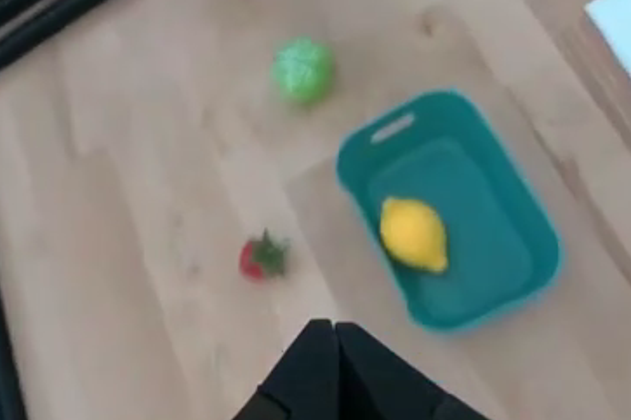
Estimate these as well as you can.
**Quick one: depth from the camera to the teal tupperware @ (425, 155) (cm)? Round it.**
43 cm

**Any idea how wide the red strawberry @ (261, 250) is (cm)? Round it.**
3 cm

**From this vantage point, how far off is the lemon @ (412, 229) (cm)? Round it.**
38 cm

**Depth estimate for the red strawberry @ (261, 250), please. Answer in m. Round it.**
0.43 m

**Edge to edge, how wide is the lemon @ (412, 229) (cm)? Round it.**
4 cm

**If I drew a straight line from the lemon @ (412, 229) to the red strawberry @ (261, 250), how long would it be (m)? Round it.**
0.11 m

